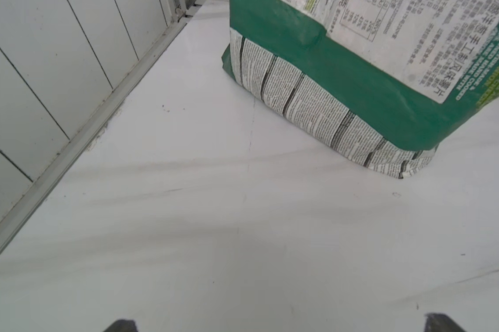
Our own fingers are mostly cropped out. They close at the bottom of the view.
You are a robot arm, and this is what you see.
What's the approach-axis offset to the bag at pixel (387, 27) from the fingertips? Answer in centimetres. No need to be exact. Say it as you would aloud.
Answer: fourteen centimetres
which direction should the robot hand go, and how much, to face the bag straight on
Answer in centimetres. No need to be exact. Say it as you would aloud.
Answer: right seven centimetres, then up seven centimetres
